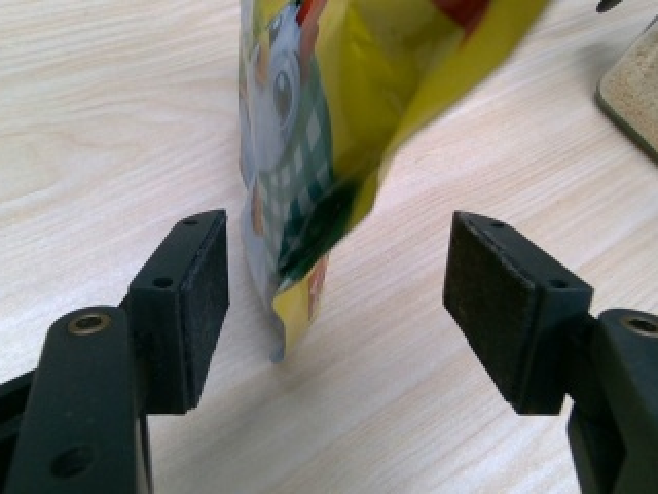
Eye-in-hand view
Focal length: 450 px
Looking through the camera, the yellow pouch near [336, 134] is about 68 mm away.
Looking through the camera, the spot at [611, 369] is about 64 mm away.
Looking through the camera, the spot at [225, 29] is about 212 mm away.
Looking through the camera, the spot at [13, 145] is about 160 mm away.
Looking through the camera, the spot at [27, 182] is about 154 mm away.
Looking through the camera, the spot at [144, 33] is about 201 mm away.
